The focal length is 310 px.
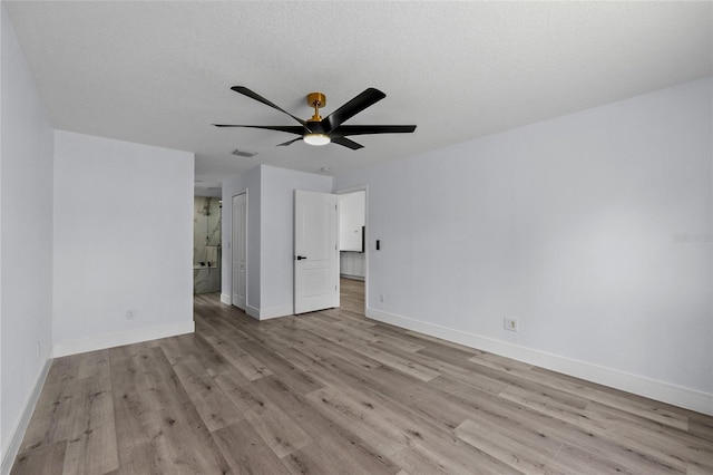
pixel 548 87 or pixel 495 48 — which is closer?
pixel 495 48

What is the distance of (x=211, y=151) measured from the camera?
425 centimetres

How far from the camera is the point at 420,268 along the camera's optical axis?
14.4 ft

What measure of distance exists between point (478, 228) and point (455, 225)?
1.03ft

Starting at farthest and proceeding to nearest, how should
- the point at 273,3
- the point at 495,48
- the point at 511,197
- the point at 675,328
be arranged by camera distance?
1. the point at 511,197
2. the point at 675,328
3. the point at 495,48
4. the point at 273,3

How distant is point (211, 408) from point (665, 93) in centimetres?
439

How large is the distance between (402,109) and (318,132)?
92 cm

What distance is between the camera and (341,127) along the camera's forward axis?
2.42 meters

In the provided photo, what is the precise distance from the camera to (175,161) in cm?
428

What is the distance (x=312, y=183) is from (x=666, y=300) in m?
4.82

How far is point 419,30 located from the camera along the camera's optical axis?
5.99ft

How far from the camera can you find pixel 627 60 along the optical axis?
2.13 meters

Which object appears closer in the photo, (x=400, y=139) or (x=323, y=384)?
(x=323, y=384)

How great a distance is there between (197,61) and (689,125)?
3.70 m

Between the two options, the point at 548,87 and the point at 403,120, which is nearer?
the point at 548,87

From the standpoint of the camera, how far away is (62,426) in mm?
2188

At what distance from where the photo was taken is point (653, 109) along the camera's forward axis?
2.57 meters

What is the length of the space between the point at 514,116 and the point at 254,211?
3.99 m

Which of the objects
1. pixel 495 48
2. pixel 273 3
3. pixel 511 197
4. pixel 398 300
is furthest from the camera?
pixel 398 300

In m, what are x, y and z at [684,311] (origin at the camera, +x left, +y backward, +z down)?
(-2.56, -2.44, 0.58)

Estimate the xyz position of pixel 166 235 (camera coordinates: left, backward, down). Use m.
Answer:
(2.57, -4.22, -0.02)

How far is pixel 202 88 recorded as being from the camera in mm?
2502

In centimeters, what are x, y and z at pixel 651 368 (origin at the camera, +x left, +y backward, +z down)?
(-243, -258, 108)
